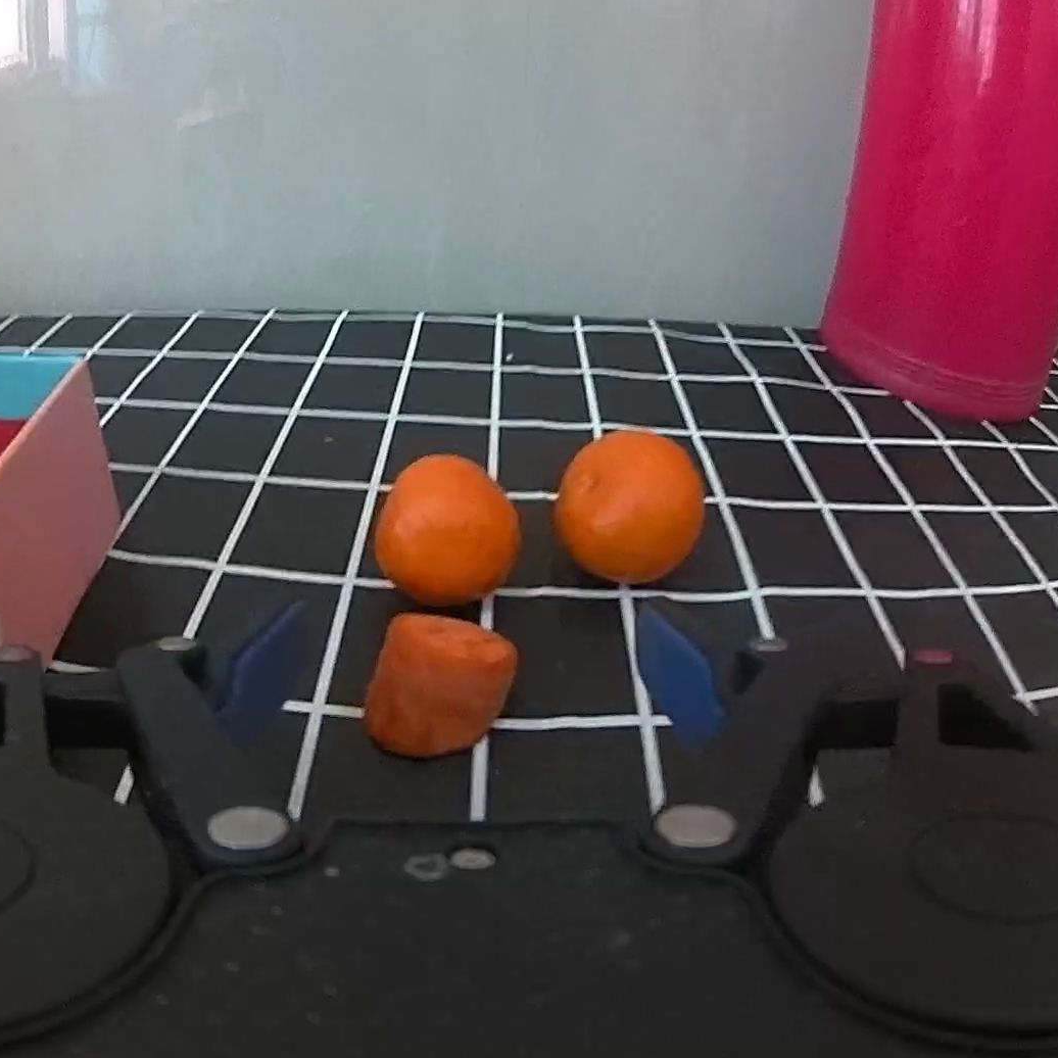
Operator: If the arm must stay on the far side of the orange carrot chunk from the tall pink thermos jug, which side of the orange carrot chunk should it be on, left or right?
A: right
B: left
Robot: B
Operator: If x were measured leftward from the right edge, which of the tall pink thermos jug and the image centre would have the higher x, the centre or the object?
A: the centre
B: the object
Robot: A
Operator: If they were matching objects, which would take up fewer pixels in this wrist-camera shot, the orange carrot chunk or the tall pink thermos jug?
A: the orange carrot chunk
B: the tall pink thermos jug
Robot: B
Operator: Trimming the image upward from its lower edge, which of the orange carrot chunk or the tall pink thermos jug is the first to be trimmed off?
A: the orange carrot chunk
B: the tall pink thermos jug
Robot: A
